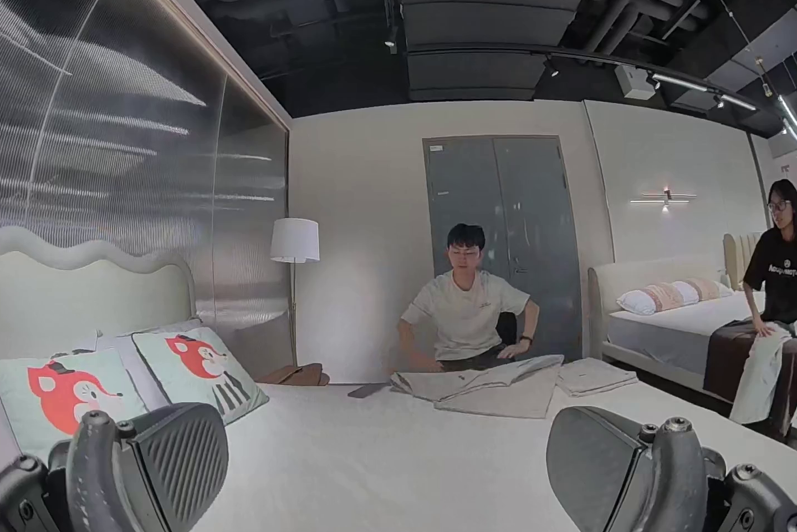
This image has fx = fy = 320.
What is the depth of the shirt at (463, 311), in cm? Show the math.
Real size ≈ 50.6 cm
Edges: (435, 351), (491, 274)
Size in the image = √((491 − 435)² + (351 − 274)²) = 95 px
Distance = focal length × real size / size in the image = 320 × 50.6 / 95 = 170.4 cm
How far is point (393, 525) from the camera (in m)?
0.438
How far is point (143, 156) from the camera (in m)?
1.167
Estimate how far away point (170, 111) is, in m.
1.345
